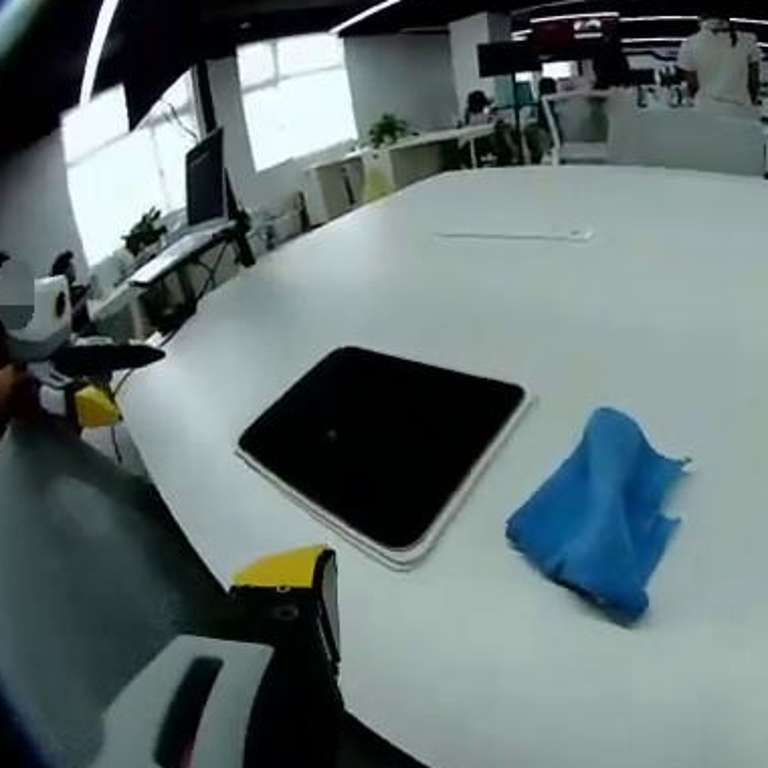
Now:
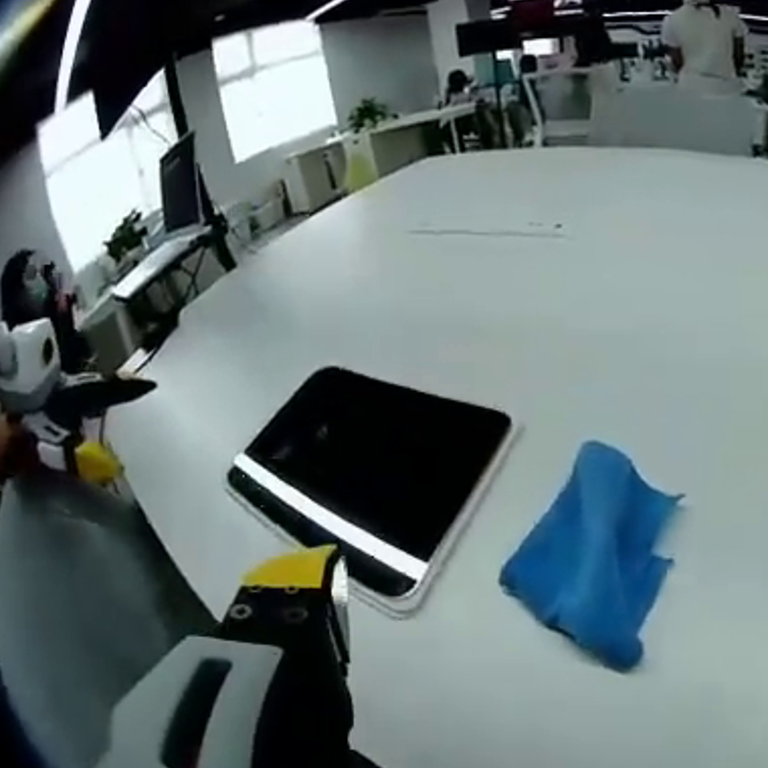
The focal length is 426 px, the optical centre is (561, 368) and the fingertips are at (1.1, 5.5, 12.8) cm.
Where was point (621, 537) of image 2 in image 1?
[628, 496]
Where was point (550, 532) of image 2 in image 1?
[558, 489]
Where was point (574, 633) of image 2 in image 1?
[579, 585]
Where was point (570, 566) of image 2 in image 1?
[577, 522]
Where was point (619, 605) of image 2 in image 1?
[626, 559]
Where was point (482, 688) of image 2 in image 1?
[481, 642]
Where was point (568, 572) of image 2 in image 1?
[575, 528]
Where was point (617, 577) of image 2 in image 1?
[624, 533]
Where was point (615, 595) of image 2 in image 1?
[622, 550]
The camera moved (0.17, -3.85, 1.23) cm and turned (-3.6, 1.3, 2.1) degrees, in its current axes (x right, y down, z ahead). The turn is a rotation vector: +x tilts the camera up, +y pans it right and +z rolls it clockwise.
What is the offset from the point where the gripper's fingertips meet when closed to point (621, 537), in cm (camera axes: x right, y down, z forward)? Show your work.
In image 1: (628, 496)
Lens distortion: too large to triangulate
Estimated depth ~ 21.6 cm
Right of the camera ~ 3.2 cm
Down from the camera ~ 9.1 cm
From the fingertips = (right, down, depth) - fingertips = (3.2, 9.1, 21.6) - (1.1, 5.5, 12.8) = (2.1, 3.6, 8.8) cm
Between the fingers? no
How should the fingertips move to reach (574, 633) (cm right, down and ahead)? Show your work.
In image 1: (579, 585)
Lens distortion: too large to triangulate
Estimated depth ~ 17.8 cm
Right of the camera ~ 0.6 cm
Down from the camera ~ 12.9 cm
From the fingertips = (right, down, depth) - fingertips = (0.6, 12.9, 17.8) - (1.1, 5.5, 12.8) = (-0.5, 7.4, 5.0) cm
Between the fingers? no
